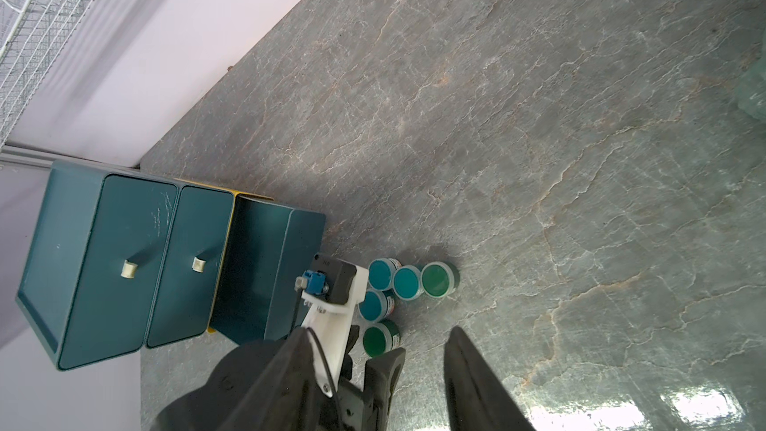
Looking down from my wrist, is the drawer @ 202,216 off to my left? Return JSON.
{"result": true}
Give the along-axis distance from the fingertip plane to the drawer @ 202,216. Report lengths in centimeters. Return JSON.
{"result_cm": 26}
